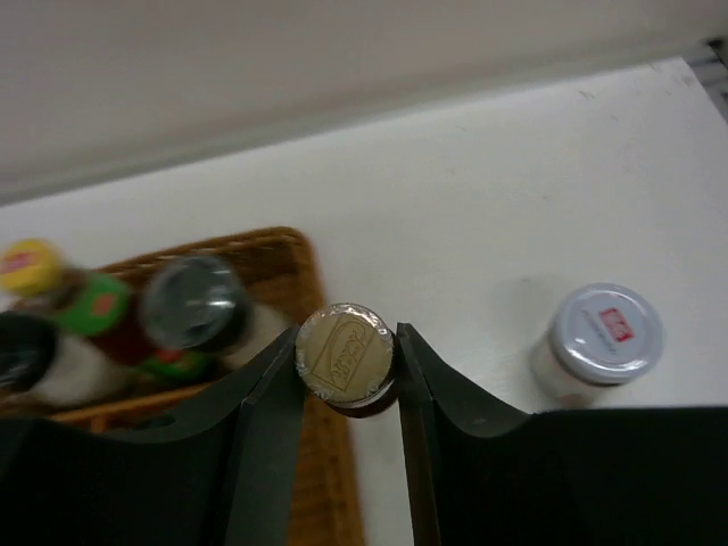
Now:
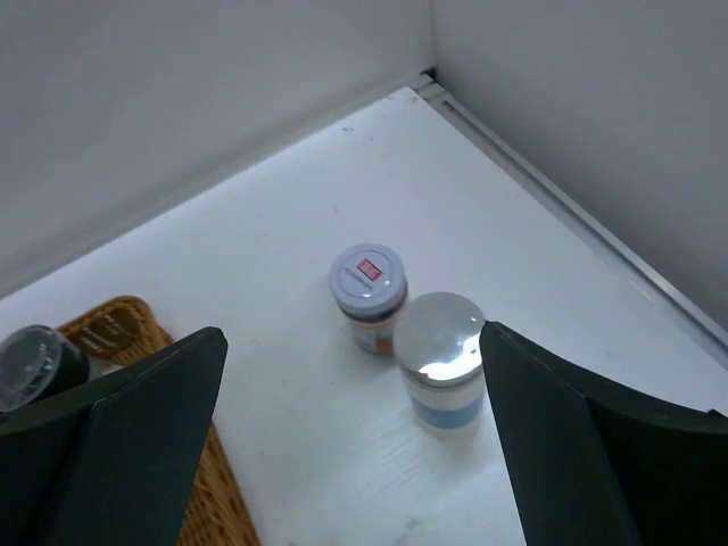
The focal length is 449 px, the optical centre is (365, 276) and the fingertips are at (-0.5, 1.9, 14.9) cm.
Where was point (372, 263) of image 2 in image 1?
[622, 317]
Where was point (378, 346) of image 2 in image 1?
[564, 397]
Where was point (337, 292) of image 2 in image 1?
[562, 336]
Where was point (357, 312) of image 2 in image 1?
[573, 366]
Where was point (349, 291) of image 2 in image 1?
[579, 341]
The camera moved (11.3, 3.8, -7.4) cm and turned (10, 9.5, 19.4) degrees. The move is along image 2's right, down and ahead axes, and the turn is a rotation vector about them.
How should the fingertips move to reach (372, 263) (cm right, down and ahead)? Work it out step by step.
In image 1: (622, 317)
Lens distortion: small
With the camera's turn undone = (622, 317) rotated by (-10, -9.5, -19.4) degrees = (547, 319)
Disparity in x = 547 - 372 = 175 px
Pixels from centre = 547 - 365 = 182 px
Depth = (focal length * move right - pixels from centre * move ahead) / disparity = (449 * 11.3 - 182 * (-7.4)) / 175 = (5073.7 - (-1346.8)) / 175 = 6420.5 / 175 = 36.7 cm
Right of the camera = (x - centre x) * depth / focal length = (372 - 365) * 36.7 / 449 = 0.6 cm
Down from the camera = (y - centre y) * depth / focal length = (263 - 276) * 36.7 / 449 = -1.1 cm
Offset = (right, down, depth) - fingertips = (0.6, -1.1, 36.7) - (-0.5, 1.9, 14.9) = (1.1, -3.0, 21.8) cm
If I closed now, would that point be between the fingertips? no
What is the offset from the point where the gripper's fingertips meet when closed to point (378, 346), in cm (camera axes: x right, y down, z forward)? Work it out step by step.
In image 1: (564, 397)
Lens distortion: small
With the camera's turn undone = (564, 397) rotated by (-10, -9.5, -19.4) degrees = (529, 412)
Disparity in x = 529 - 378 = 151 px
Pixels from centre = 529 - 365 = 164 px
Depth = (focal length * move right - pixels from centre * move ahead) / disparity = (449 * 11.3 - 164 * (-7.4)) / 151 = (5073.7 - (-1213.6)) / 151 = 6287.3 / 151 = 41.6 cm
Right of the camera = (x - centre x) * depth / focal length = (378 - 365) * 41.6 / 449 = 1.2 cm
Down from the camera = (y - centre y) * depth / focal length = (346 - 276) * 41.6 / 449 = 6.5 cm
Offset = (right, down, depth) - fingertips = (1.2, 6.5, 41.6) - (-0.5, 1.9, 14.9) = (1.7, 4.6, 26.7) cm
If I closed now, would that point be between the fingertips? no
